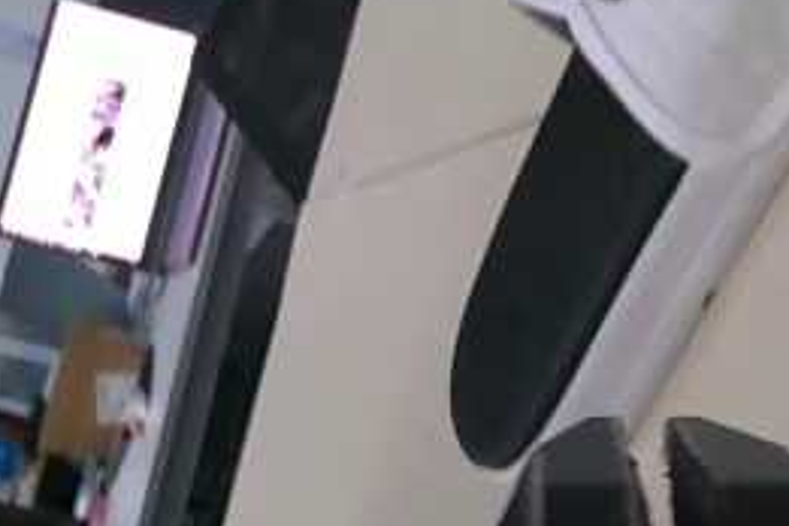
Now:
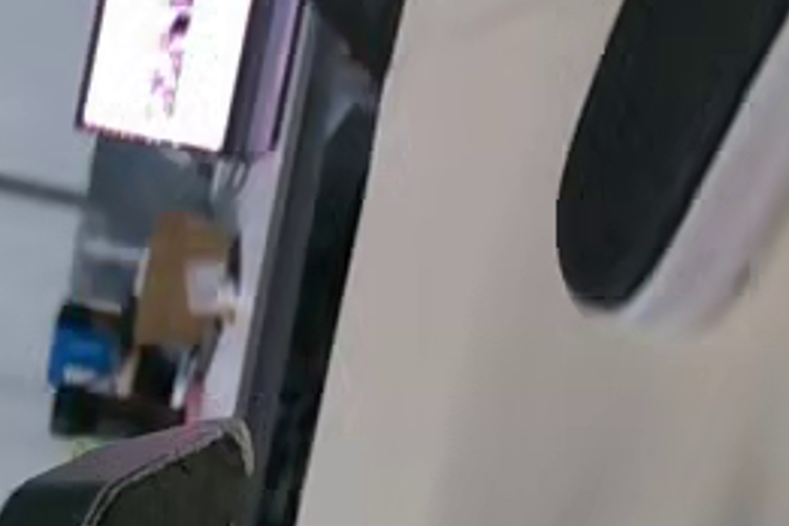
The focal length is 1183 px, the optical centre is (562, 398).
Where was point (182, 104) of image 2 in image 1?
[101, 215]
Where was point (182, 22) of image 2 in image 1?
[106, 135]
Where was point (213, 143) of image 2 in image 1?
[131, 255]
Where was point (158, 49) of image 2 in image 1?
[80, 161]
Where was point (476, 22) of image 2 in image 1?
[390, 165]
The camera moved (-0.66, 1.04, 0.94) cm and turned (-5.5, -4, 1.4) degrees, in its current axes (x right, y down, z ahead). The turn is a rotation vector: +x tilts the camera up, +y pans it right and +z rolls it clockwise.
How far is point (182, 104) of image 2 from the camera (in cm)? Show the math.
In image 1: (101, 215)
Lens distortion: small
Without the rotation = (101, 215) rotated by (5.5, 4, -1.4) degrees = (180, 113)
Disparity in y = 113 - 104 = 9 px, too small to triangulate
Depth: about 150.3 cm
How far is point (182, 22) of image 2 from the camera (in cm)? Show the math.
In image 1: (106, 135)
Lens distortion: small
Without the rotation = (106, 135) rotated by (5.5, 4, -1.4) degrees = (181, 31)
Disparity in y = 31 - 22 = 9 px, too small to triangulate
Depth: about 150.1 cm
